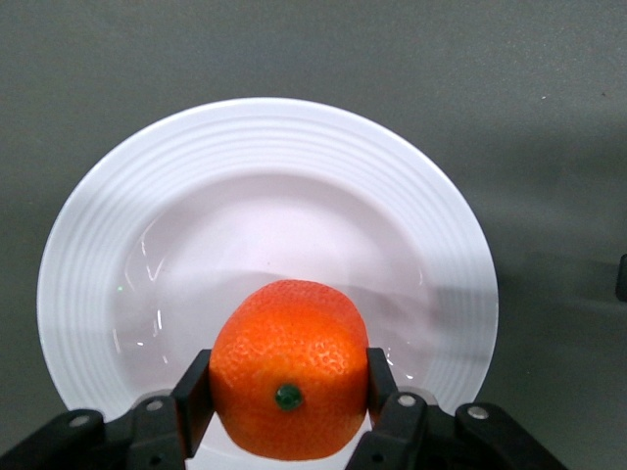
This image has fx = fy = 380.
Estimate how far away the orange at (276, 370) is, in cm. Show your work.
Physical size ≈ 5.7 cm
Edge pixels: (209, 370), (367, 370)
Apparent size = 367 - 209 = 158 px
Distance = focal length · physical size / apparent size = 380 · 5.7 / 158 = 13.7 cm
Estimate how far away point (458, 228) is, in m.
0.175
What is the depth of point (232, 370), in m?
0.130
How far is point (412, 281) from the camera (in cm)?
18.8
